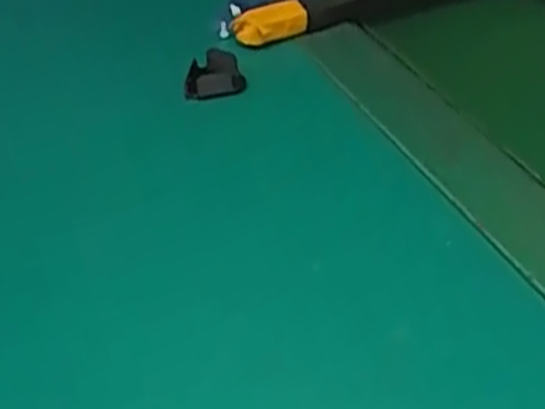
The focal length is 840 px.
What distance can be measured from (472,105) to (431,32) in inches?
4.63

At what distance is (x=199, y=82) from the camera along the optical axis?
0.54 metres

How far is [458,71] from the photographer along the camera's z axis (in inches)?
28.41

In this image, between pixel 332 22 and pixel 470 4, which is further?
pixel 470 4

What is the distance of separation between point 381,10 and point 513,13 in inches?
5.69

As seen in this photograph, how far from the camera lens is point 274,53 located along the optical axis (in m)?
0.58

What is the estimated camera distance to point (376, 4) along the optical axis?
0.61 m

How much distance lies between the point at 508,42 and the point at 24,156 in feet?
1.82

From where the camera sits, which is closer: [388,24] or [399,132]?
[399,132]

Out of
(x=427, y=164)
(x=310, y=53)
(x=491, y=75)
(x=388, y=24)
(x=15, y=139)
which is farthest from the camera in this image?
(x=15, y=139)

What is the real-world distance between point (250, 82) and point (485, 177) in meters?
0.17

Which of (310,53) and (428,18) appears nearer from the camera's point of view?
(310,53)

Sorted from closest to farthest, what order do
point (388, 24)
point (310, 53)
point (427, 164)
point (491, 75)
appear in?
point (427, 164), point (310, 53), point (388, 24), point (491, 75)

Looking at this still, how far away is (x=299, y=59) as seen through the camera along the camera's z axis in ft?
1.87

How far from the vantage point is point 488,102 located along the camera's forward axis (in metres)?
0.77

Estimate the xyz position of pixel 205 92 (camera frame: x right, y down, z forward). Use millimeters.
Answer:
(-44, -73, 545)

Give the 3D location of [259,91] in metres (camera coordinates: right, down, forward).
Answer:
(-0.009, -0.075, 0.556)

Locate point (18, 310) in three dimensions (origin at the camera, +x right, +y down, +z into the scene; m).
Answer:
(-0.347, 0.146, 1.131)

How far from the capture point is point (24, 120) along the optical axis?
2.992 ft

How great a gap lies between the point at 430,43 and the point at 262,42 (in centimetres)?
15.9

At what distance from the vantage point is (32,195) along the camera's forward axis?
99.6 cm

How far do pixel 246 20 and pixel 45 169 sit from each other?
457 mm

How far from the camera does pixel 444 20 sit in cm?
66.4
